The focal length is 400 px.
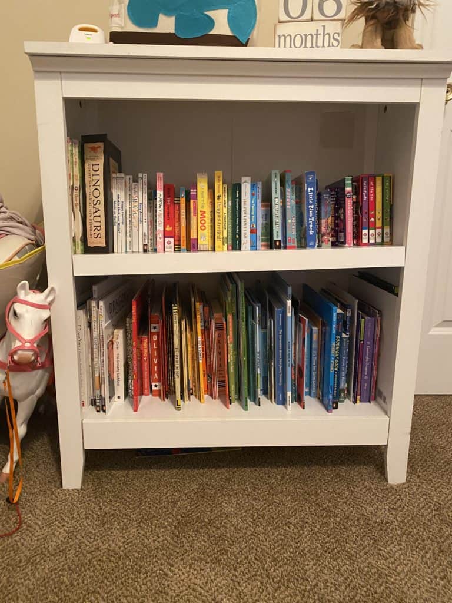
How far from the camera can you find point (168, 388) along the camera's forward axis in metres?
1.07

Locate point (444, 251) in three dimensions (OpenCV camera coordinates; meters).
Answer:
(0.78, -0.18, 1.42)

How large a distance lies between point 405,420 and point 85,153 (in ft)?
3.23

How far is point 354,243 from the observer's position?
3.36ft

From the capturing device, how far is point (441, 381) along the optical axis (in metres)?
1.49

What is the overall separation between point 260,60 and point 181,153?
467 mm

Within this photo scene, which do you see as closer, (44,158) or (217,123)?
(44,158)

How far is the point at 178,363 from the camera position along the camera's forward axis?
3.28 feet

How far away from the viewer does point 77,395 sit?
0.92m

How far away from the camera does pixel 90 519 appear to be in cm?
85

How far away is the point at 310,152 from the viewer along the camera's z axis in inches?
48.3

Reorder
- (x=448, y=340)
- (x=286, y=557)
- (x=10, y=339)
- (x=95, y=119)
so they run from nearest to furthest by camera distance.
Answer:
(x=286, y=557), (x=10, y=339), (x=95, y=119), (x=448, y=340)

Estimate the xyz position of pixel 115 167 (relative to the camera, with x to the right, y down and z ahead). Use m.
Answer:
(-0.28, -0.34, 1.00)

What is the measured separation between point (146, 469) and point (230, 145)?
0.95 metres

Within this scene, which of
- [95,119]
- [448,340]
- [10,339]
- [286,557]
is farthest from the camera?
[448,340]

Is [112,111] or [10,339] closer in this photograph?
[10,339]

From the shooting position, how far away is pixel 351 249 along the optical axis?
91 centimetres

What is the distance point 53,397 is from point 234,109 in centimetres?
107

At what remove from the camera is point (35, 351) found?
816 millimetres

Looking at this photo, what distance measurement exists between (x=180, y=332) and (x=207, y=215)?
0.30m

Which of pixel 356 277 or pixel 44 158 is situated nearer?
pixel 44 158

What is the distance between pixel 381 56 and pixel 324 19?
204 mm

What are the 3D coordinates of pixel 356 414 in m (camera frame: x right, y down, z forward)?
(0.33, 0.28, 0.99)
